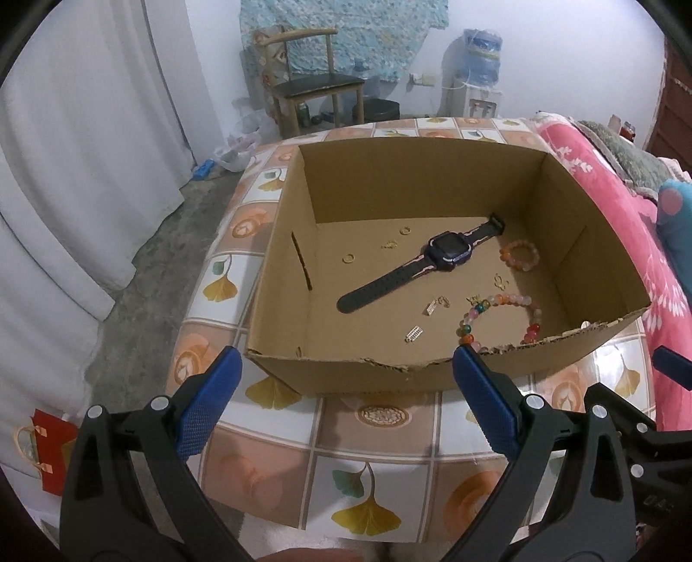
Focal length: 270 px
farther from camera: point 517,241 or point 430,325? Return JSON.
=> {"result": "point 517,241"}
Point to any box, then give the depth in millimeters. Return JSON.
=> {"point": [389, 376], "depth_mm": 137}
